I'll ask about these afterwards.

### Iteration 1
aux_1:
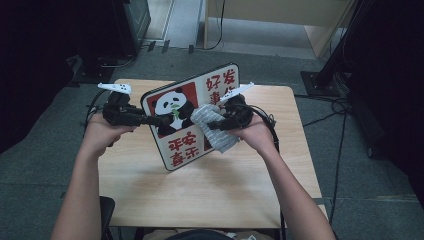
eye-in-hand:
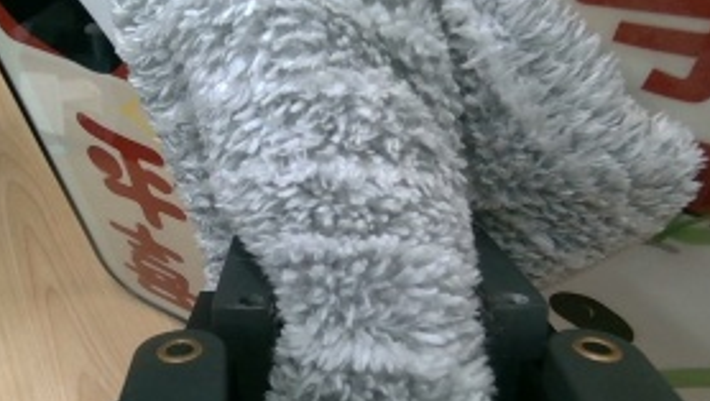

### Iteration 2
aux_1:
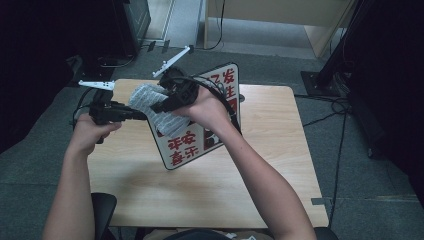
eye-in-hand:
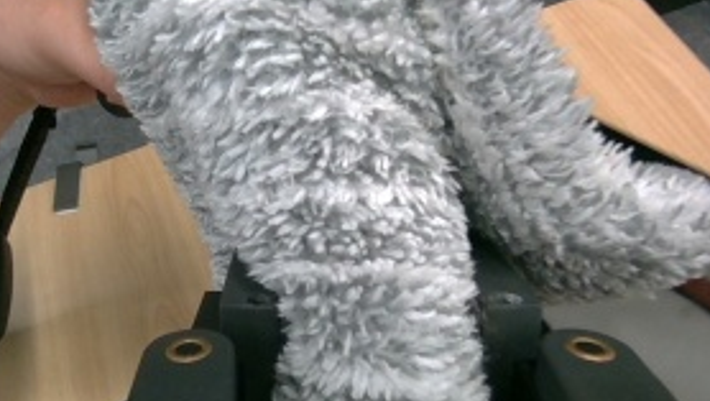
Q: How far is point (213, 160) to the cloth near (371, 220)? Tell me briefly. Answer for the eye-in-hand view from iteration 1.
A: 2.7 cm
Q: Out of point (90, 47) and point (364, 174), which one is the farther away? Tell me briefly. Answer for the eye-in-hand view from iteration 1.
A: It would be point (90, 47).
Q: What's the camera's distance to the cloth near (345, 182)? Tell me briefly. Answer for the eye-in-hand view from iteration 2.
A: Roughly 7.6 cm from the viewpoint.
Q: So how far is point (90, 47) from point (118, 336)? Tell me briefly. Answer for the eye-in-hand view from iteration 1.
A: Estimated: 17.4 cm.
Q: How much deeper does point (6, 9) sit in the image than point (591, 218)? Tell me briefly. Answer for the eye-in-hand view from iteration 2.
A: 11.3 cm farther.
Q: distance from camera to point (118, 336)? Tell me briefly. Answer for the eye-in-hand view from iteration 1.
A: Maybe 28.4 cm.
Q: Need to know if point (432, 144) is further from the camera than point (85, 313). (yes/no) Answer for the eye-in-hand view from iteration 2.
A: No.
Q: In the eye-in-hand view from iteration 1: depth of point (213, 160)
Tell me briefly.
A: Point (213, 160) sits about 8.3 cm away.
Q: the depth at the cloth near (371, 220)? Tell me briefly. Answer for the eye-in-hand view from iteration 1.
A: It's roughly 7.5 cm from the lens.
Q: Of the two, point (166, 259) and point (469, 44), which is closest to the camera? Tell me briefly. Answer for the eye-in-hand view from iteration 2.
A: The closer one is point (469, 44).
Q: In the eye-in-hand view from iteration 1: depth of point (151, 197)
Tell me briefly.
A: Close to 20.7 cm.
